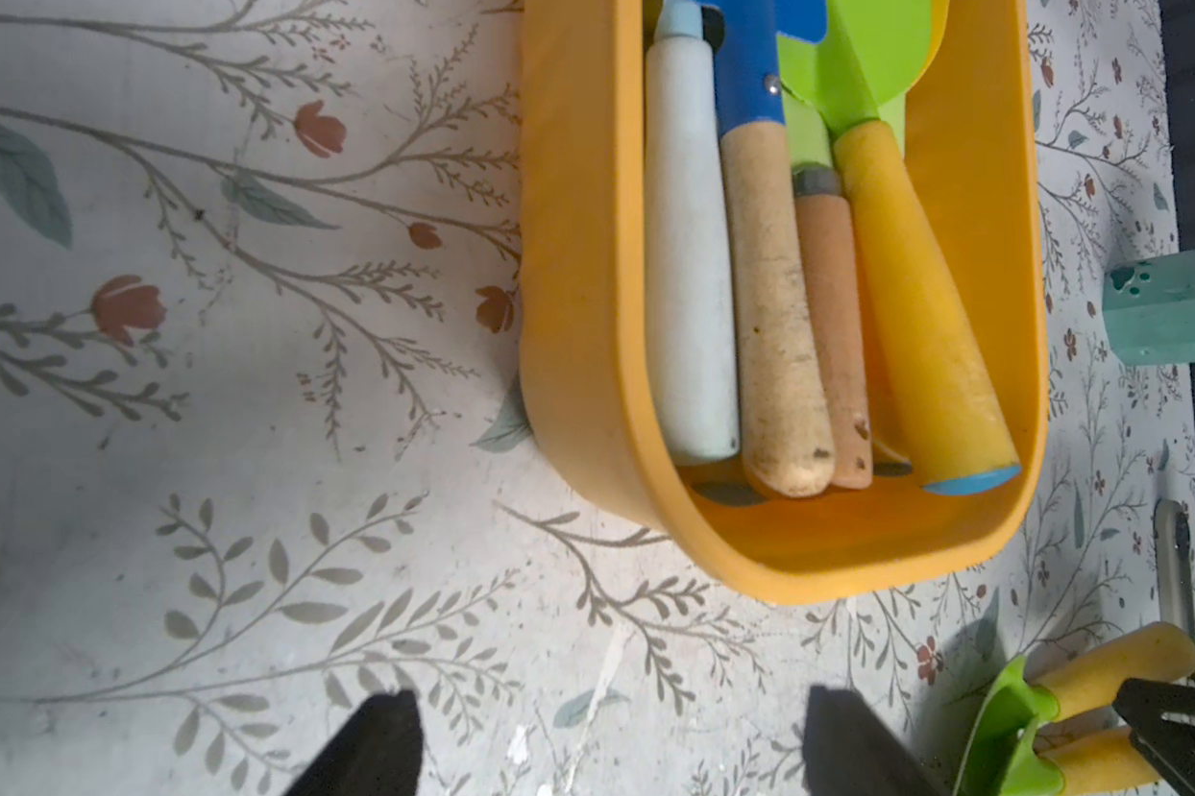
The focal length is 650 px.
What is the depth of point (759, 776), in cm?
20.5
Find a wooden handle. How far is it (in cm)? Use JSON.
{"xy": [787, 437], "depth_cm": 15.7}
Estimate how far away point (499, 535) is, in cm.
16.3
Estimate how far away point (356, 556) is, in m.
0.14
